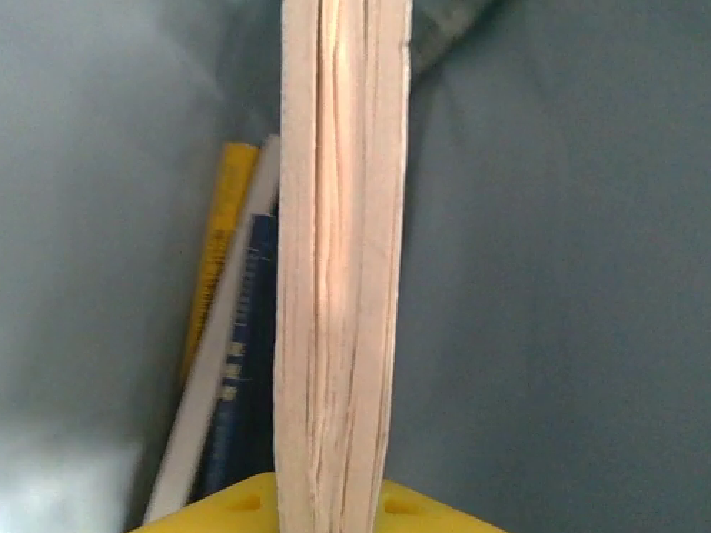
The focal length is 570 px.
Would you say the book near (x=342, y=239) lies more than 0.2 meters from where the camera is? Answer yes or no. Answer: no
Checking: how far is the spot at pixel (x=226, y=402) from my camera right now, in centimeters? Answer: The spot at pixel (x=226, y=402) is at a depth of 18.0 centimeters.
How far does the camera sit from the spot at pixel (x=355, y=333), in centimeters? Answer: The z-distance from the camera to the spot at pixel (x=355, y=333) is 6.1 centimeters.
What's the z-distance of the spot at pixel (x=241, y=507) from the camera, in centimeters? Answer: Measured from the camera, the spot at pixel (x=241, y=507) is 7.7 centimeters away.
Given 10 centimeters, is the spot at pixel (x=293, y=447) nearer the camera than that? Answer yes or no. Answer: yes
